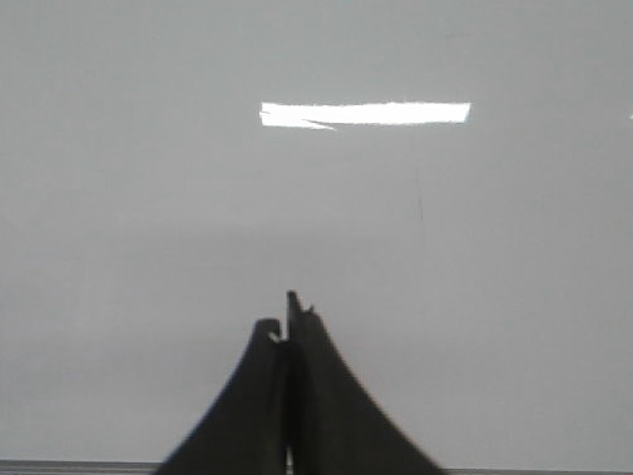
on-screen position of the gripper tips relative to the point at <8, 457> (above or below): above
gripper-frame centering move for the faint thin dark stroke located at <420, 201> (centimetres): right by 8, down by 5
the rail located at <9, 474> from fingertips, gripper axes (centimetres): left by 16, down by 21, forward by 18
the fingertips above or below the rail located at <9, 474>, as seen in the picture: above
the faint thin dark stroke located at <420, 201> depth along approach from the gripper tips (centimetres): 23
